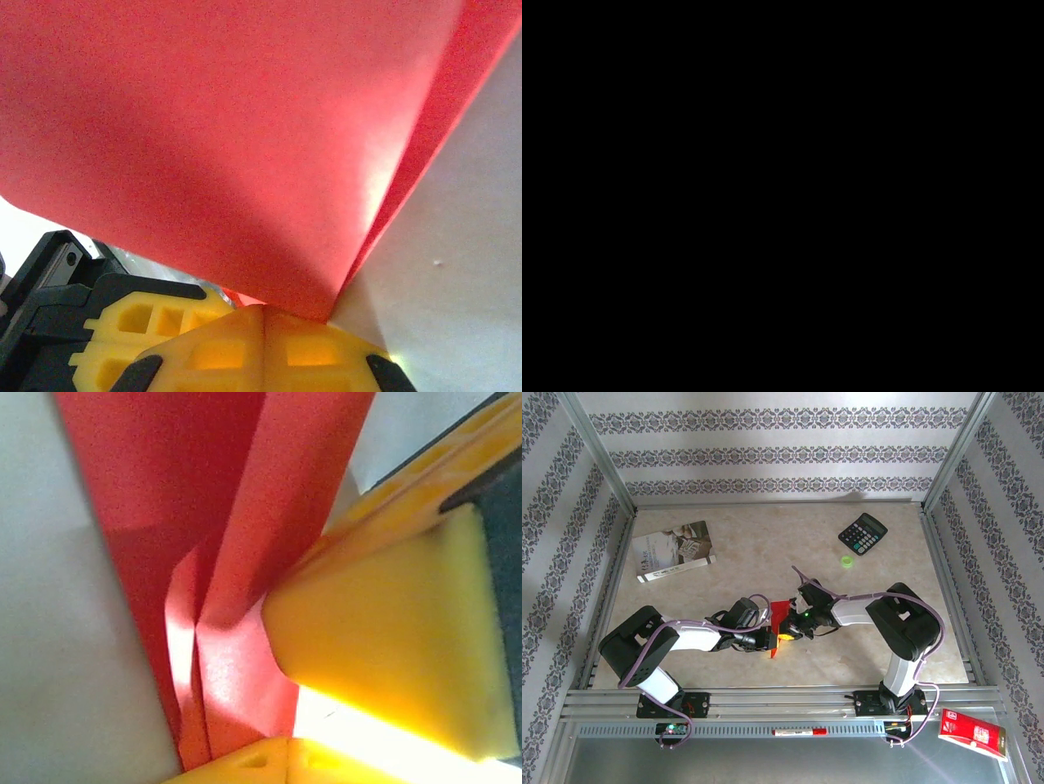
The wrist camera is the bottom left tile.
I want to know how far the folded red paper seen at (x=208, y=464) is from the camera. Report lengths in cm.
About 6.7 cm.
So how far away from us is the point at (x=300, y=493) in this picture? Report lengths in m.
About 0.078 m.
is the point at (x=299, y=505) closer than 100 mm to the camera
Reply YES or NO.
YES.
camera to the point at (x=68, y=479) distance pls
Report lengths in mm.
About 58 mm.
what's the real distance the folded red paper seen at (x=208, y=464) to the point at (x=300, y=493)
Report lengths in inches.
About 0.7 in.
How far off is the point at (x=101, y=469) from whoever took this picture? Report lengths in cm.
About 5.9 cm.
